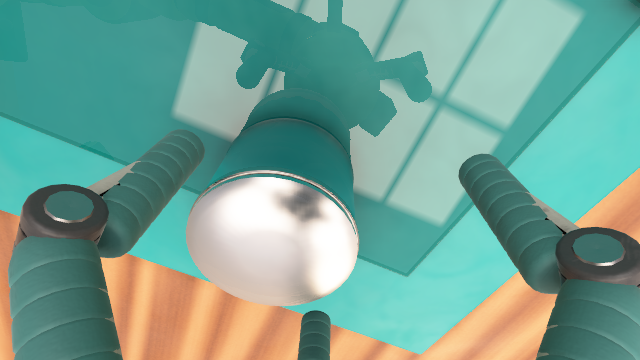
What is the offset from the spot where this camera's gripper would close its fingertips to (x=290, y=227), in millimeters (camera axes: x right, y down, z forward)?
(-13, 0, -11)

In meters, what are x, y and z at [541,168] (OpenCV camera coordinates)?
(0.111, -0.006, 0.166)

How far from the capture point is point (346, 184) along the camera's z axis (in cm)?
13.8

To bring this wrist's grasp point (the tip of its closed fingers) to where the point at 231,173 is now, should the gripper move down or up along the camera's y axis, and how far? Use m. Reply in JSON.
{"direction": "up", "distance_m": 0.019}

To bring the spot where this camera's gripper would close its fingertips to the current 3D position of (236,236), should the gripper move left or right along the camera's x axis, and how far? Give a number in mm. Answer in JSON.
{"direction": "left", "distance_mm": 33}

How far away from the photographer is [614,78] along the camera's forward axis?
14.2cm

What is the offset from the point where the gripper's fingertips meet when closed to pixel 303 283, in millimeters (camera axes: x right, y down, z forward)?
(-9, 25, 4)

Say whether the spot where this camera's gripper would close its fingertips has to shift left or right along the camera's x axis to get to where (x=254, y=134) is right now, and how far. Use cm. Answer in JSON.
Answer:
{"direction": "left", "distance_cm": 3.1}

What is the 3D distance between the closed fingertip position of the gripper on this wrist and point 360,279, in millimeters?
99

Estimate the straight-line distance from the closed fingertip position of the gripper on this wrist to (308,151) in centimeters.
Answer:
2.9

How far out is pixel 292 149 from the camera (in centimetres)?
13.0

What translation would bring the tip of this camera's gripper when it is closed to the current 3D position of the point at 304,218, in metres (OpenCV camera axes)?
(-0.008, -0.003, -0.013)

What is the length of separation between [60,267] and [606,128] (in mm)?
206

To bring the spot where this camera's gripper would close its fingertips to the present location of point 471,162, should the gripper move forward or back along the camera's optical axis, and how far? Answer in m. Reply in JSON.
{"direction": "back", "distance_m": 0.022}

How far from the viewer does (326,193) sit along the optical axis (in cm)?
11.6

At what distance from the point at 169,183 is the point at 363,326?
195 millimetres

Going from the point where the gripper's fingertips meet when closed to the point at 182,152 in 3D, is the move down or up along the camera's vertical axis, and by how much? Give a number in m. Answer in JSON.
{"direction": "up", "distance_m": 0.025}

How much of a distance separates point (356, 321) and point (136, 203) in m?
0.197

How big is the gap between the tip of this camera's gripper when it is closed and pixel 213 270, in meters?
0.049

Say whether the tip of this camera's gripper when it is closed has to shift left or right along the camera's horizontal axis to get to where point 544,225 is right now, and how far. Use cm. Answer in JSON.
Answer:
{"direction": "right", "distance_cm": 5.0}
